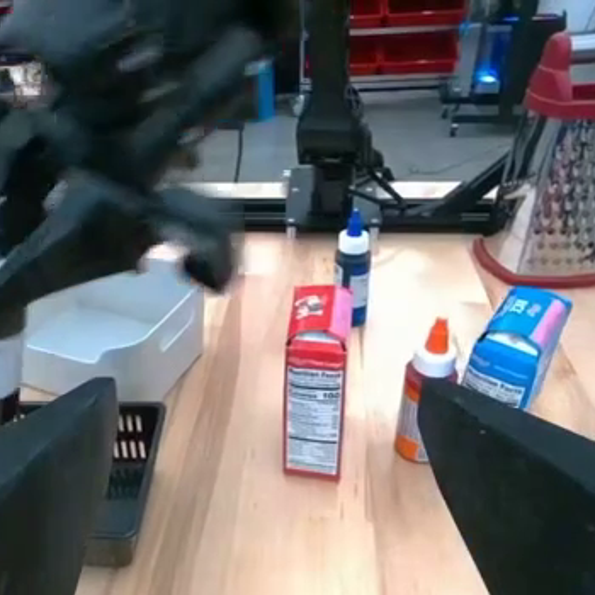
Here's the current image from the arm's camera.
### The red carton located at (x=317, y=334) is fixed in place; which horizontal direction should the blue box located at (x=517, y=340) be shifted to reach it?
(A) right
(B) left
(B)

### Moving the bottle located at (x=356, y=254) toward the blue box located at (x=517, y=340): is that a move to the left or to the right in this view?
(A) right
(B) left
(A)

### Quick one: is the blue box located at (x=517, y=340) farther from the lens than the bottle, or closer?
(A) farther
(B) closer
(B)

